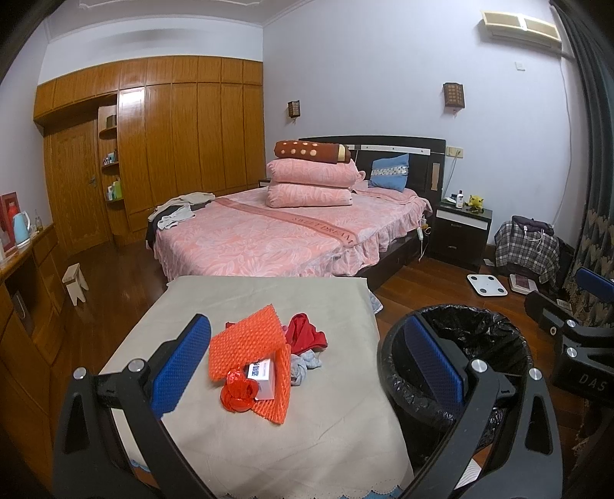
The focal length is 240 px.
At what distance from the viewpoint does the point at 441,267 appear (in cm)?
170.9

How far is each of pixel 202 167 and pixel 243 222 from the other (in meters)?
2.253

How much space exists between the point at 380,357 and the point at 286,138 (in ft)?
11.302

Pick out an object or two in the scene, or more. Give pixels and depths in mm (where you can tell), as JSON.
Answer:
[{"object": "white box", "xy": [263, 378], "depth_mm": 296}, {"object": "wooden wardrobe", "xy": [184, 131], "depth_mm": 2608}, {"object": "orange foam net", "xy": [246, 347]}, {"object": "red wrapper", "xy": [238, 392], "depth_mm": 281}, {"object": "pink bed", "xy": [292, 234], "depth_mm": 1159}, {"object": "table", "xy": [238, 441], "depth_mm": 249}]

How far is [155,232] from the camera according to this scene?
1507 mm

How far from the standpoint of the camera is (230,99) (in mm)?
2901

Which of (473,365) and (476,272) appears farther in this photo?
(476,272)

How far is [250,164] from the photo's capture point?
356.3 centimetres

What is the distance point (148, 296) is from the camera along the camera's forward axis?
1.519 metres

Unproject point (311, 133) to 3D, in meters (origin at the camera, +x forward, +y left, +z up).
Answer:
(2.873, -0.040, 1.589)

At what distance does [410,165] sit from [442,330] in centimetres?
194.4

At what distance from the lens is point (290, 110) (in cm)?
290.1

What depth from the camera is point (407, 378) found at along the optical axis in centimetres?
41.0

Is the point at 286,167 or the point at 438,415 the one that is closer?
the point at 438,415

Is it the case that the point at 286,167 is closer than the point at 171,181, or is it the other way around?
the point at 286,167

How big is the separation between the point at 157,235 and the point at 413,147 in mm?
2347

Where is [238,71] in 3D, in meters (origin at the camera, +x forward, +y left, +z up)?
(2.784, 1.099, 2.843)

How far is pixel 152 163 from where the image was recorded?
2.444m
